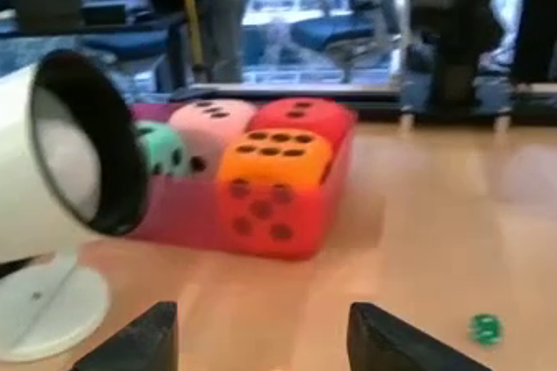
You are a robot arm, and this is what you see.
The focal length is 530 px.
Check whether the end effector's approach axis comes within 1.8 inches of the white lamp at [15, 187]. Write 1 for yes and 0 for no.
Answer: 0
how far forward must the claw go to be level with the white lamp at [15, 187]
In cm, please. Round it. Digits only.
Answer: 17
